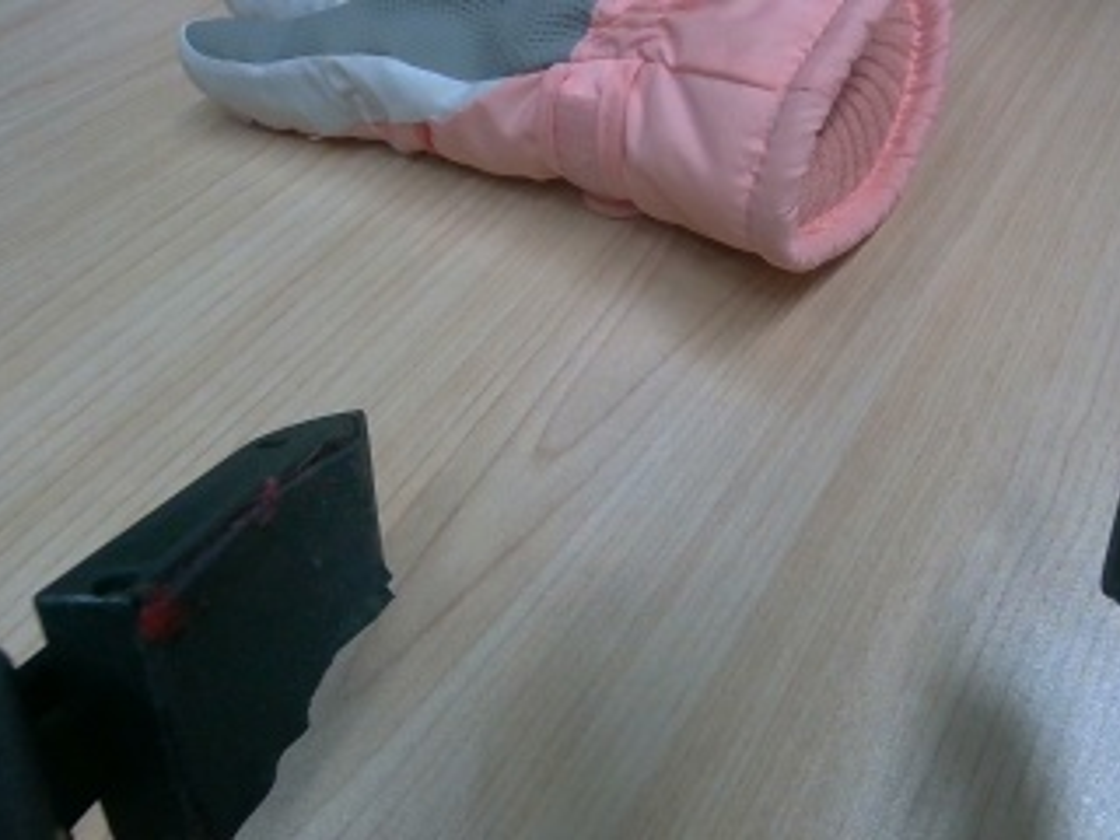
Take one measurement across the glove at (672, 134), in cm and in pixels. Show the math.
Real size: about 15.5 cm
Edges: (309, 134), (922, 134)
Size in the image = 922 - 309 = 613 px
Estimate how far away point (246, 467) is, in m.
0.077
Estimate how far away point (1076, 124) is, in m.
0.187
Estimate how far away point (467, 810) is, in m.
0.105
